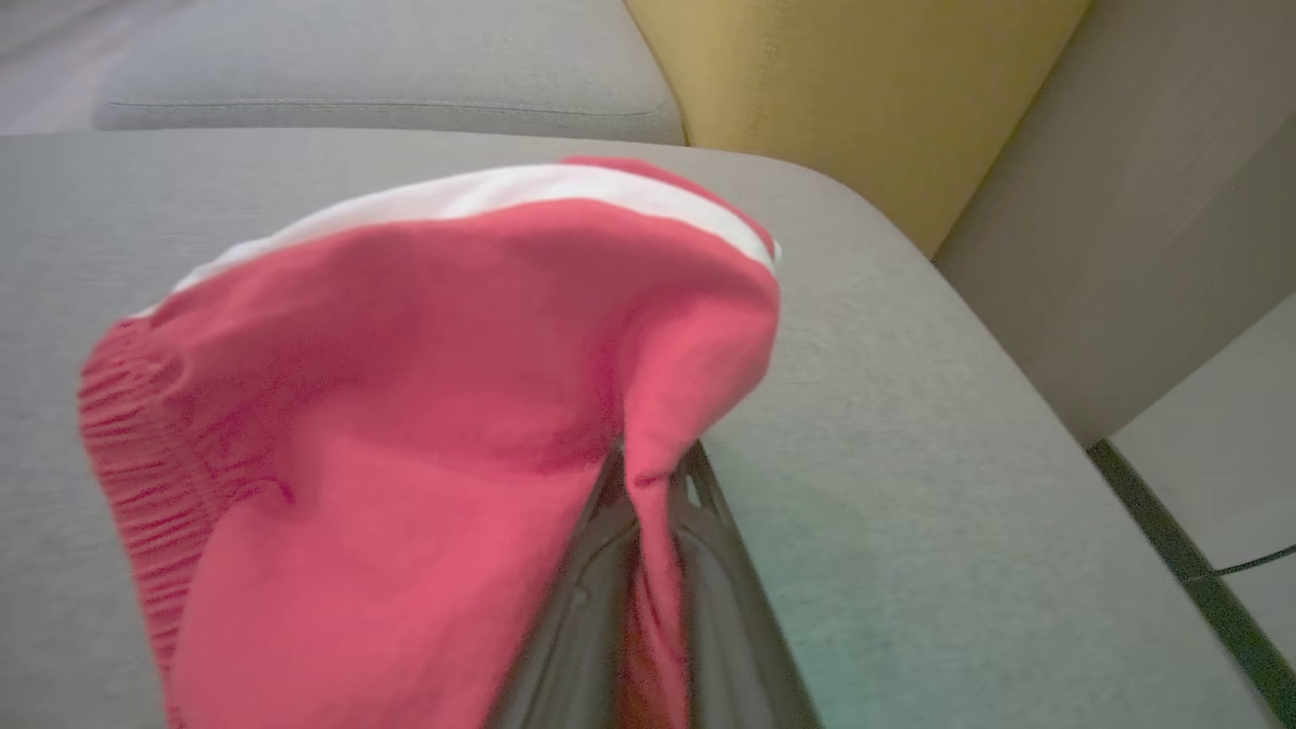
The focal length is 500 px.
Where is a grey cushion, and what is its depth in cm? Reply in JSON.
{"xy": [501, 67], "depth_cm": 47.5}
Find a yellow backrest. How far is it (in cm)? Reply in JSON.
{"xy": [871, 89], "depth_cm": 42.4}
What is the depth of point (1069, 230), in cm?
45.7
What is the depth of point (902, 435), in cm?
21.0
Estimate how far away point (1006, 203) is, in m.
0.514
